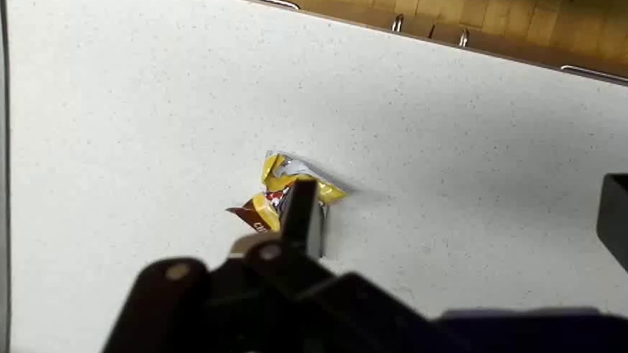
**What's the range from the camera to the surface at column 327, row 235?**
About 61.3 cm from the camera.

**I want to know how far the surface at column 390, row 201 is from the camera.**
The surface at column 390, row 201 sits about 58.1 cm away.

**Compute the depth of the surface at column 561, row 13 in camera coordinates.**
Roughly 130.3 cm from the viewpoint.

**What's the distance to the surface at column 540, row 202 from the camera position?**
54.1 cm from the camera.

**How far is the surface at column 540, row 202 from the surface at column 12, row 346?**
I get 72.7 cm.

